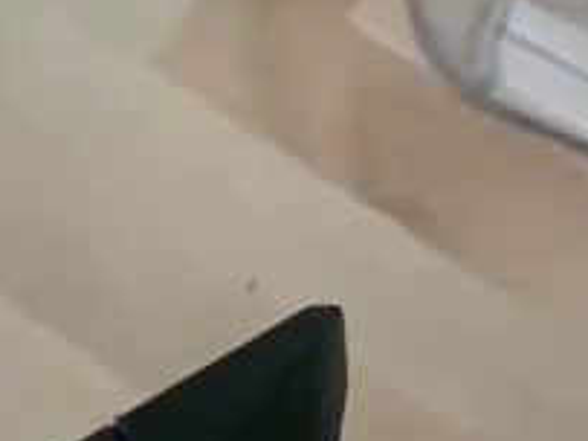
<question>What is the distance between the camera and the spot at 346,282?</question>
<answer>323 millimetres</answer>
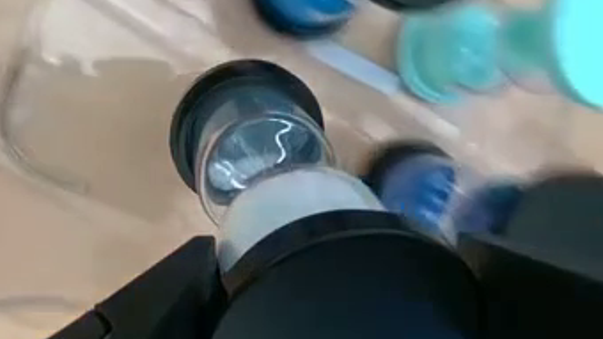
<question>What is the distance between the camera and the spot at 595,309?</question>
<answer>68 millimetres</answer>
